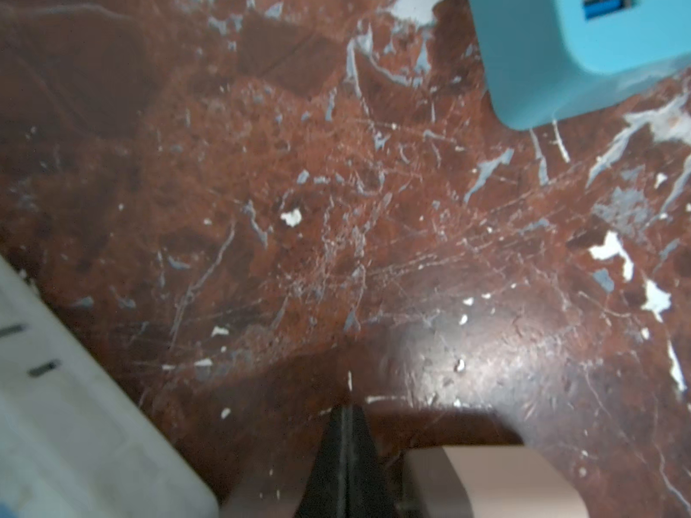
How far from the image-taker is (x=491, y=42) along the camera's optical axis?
0.087 meters

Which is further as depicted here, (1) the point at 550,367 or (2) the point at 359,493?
(1) the point at 550,367

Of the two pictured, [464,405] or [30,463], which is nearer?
[30,463]

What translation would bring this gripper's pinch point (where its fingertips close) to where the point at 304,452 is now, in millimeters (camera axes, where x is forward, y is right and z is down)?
(4, -15, 11)

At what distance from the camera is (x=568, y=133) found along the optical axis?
96 mm

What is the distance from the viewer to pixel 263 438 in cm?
9.9

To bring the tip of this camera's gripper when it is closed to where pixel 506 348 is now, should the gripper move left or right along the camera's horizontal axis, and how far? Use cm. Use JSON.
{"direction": "right", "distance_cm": 5.4}

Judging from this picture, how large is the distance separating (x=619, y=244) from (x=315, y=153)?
0.351ft

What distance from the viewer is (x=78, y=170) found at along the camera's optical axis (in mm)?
93

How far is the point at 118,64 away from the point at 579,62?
0.421ft

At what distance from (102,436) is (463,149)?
0.132m

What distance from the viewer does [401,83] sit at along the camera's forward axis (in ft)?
0.308

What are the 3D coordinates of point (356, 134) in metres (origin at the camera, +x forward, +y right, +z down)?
(0.094, 0.004, -0.038)

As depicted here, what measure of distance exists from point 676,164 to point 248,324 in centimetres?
15.3

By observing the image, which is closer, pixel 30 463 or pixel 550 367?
pixel 30 463

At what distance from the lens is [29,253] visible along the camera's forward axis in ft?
0.309

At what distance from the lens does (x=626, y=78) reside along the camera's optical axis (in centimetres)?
7.0

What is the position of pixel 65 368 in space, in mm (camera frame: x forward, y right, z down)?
(84, -80, 29)

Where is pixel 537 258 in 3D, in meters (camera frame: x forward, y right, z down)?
(0.098, 0.065, 0.000)

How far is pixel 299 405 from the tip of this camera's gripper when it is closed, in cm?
1.7

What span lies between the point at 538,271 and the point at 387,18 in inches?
3.64

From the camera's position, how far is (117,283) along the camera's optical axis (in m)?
0.095

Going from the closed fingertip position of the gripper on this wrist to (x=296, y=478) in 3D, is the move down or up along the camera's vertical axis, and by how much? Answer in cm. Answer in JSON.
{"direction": "down", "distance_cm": 2.0}

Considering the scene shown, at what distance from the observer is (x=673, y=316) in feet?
0.327
